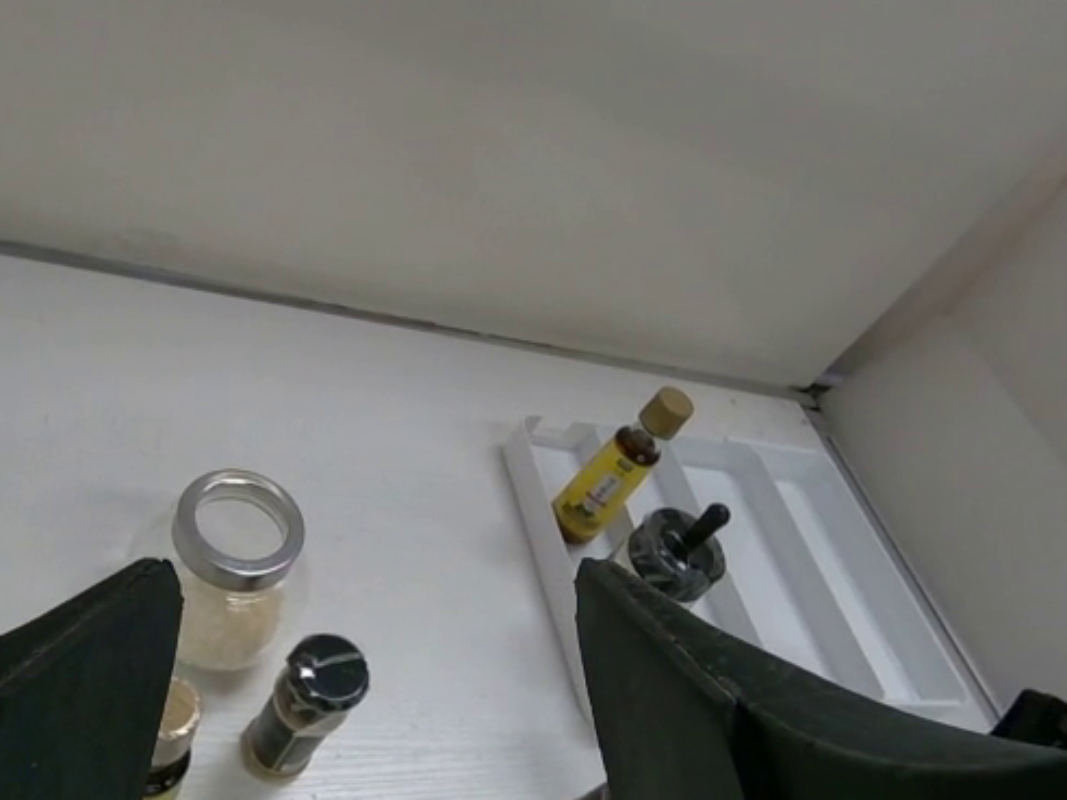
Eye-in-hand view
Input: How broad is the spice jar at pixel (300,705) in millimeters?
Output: roughly 37 mm
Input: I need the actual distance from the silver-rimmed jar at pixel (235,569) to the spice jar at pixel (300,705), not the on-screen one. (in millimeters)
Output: roughly 75 mm
